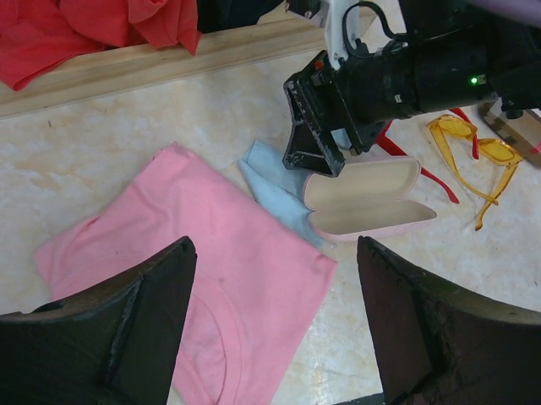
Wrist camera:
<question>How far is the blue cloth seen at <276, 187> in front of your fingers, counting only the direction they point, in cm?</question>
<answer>18.1</answer>
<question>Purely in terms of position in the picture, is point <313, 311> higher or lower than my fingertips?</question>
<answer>lower</answer>
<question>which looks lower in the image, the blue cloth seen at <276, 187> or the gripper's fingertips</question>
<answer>the gripper's fingertips</answer>
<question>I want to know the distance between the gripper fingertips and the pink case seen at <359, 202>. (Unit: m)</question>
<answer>0.285</answer>
